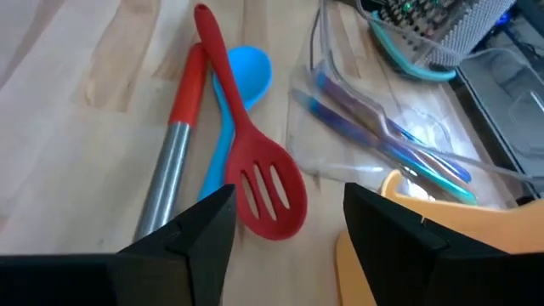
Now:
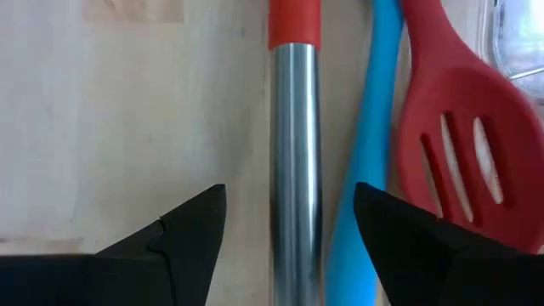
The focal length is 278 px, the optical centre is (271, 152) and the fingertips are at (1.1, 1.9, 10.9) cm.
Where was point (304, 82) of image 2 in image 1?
[183, 139]
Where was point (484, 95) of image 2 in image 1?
[272, 154]
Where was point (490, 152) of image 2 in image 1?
[281, 183]
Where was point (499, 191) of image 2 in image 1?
[287, 203]
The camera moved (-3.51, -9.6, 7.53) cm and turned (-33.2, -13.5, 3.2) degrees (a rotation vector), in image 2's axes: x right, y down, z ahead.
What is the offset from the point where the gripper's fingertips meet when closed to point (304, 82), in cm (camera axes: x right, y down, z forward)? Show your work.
Same point in image 1: (183, 139)
Lens distortion: small
Corrected for the turn = (183, 139) rotated by (33.2, 13.5, -3.2) degrees = (236, -39)
Shift in y = -39 − 82 = -121 px
Pixels from centre = -39 − 152 = -191 px
Depth = (focal length × move down − pixels from centre × move ahead) / shift = (278 × (-9.6) − (-191) × 7.53) / (-121) = (-2668.8 − (-1438.23)) / (-121) = -1230.57 / (-121) = 10.2 cm
Right of the camera = (x − centre x) × depth / focal length = (304 − 271) × 10.2 / 278 = 1.2 cm
Down from the camera = (y − centre y) × depth / focal length = (82 − 152) × 10.2 / 278 = -2.6 cm
Offset = (right, down, depth) − fingertips = (1.2, -2.6, 10.2) − (1.1, 1.9, 10.9) = (0.1, -4.5, -0.7) cm
Between the fingers? no
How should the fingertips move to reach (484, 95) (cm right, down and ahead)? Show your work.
Same point in image 1: (272, 154)
Lens distortion: small
Corrected for the turn = (272, 154) rotated by (33.2, 13.5, -3.2) degrees = (342, -33)
Shift in x = 342 − 484 = -142 px
Pixels from centre = 342 − 271 = 71 px
Depth = (focal length × move right − pixels from centre × move ahead) / shift = (278 × (-3.51) − 71 × 7.53) / (-142) = (-975.78 − 534.63) / (-142) = -1510.41 / (-142) = 10.6 cm
Right of the camera ≈ 8.3 cm
Down from the camera ≈ -2.2 cm
Offset = (right, down, depth) − fingertips = (8.3, -2.2, 10.6) − (1.1, 1.9, 10.9) = (7.2, -4.1, -0.3) cm
Between the fingers? no
